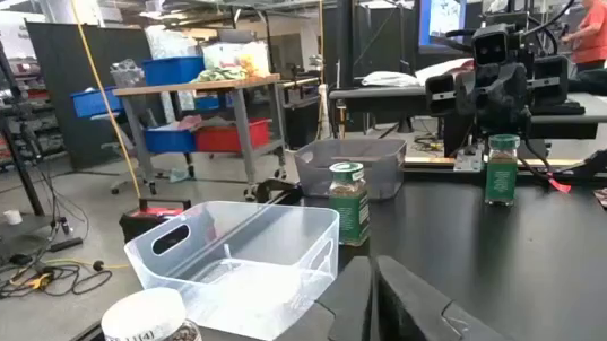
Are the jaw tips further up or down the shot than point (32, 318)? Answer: In the shot, the jaw tips appear further up.
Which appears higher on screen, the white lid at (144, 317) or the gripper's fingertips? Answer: In the picture, the gripper's fingertips appear higher than the white lid at (144, 317).
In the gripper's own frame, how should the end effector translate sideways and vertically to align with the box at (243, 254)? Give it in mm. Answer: In the end effector's frame, pointing the fingers straight at the box at (243, 254) calls for a shift of 137 mm left and 169 mm down.
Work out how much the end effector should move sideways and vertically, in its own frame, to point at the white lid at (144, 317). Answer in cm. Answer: Move the gripper 12.5 cm left and 7.9 cm down.
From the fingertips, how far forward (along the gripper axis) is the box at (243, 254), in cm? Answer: Something like 33.6 cm.
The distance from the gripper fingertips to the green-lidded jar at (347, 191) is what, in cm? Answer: 36.7 cm in a straight line.
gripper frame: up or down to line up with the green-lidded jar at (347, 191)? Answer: Shift down.
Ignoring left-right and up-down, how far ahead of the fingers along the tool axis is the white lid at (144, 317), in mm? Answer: Roughly 81 mm.
